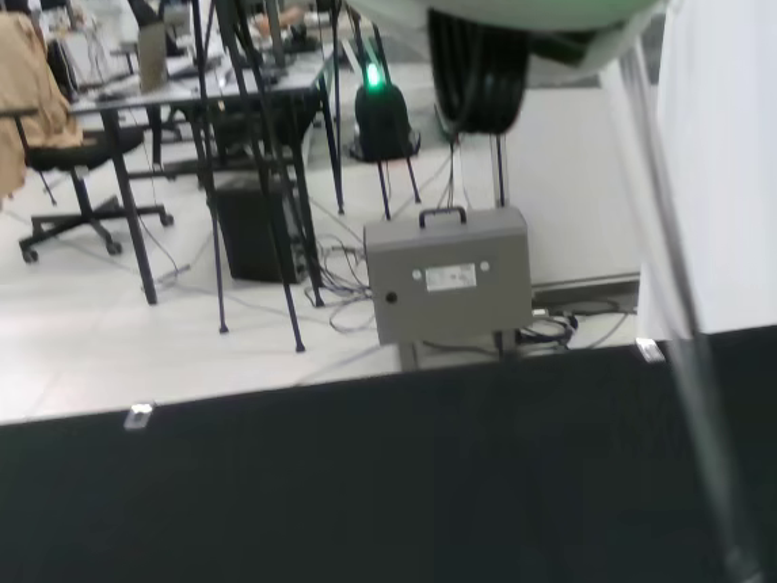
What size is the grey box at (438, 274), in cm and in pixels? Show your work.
Actual span: about 44.4 cm
Edges: (370, 281), (528, 266)
Apparent span = sqrt((528 - 370)^2 + (281 - 266)^2) = 159 px
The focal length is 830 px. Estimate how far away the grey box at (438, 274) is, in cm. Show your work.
Distance = focal length * actual span / apparent span = 830 * 44.4 / 159 = 231.8 cm
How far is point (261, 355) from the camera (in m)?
2.605
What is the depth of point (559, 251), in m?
2.636
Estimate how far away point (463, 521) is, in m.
0.612
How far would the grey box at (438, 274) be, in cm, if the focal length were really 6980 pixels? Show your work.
Distance = focal length * actual span / apparent span = 6980 * 44.4 / 159 = 1949.1 cm
